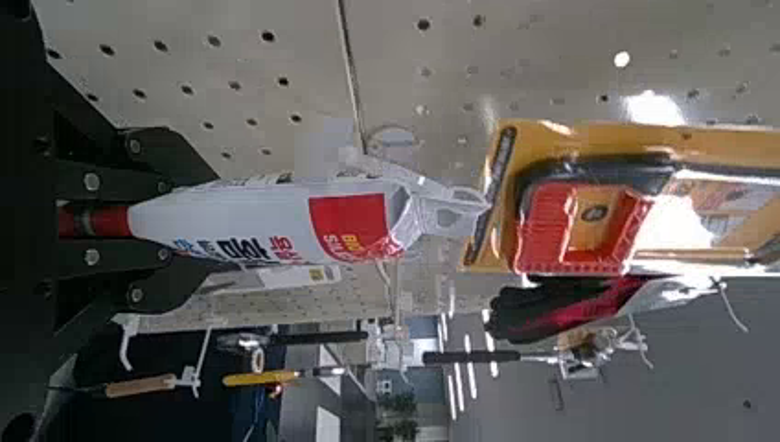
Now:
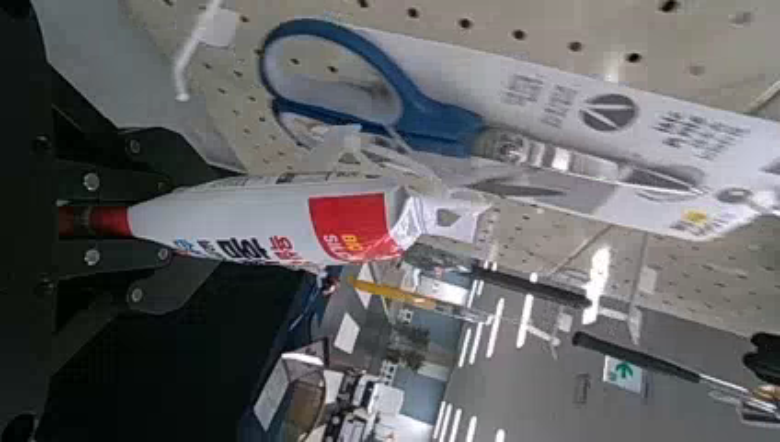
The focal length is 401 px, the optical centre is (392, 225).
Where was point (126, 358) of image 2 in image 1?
out of view
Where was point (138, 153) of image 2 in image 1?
on the gripper
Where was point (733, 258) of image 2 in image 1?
hidden
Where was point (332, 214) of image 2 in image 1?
moved
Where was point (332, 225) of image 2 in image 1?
moved
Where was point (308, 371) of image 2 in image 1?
out of view
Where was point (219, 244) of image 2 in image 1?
on the gripper
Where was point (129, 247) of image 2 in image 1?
on the gripper
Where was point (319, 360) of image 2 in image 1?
out of view
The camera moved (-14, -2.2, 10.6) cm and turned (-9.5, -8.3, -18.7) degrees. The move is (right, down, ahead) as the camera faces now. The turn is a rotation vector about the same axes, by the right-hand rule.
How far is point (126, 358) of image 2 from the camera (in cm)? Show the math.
Same point in image 1: out of view, so can't triangulate
Depth by eye ≈ 141.7 cm
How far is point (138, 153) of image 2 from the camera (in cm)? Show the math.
Same point in image 1: it moves with the camera, so can't triangulate
Depth by eye ≈ 10.6 cm
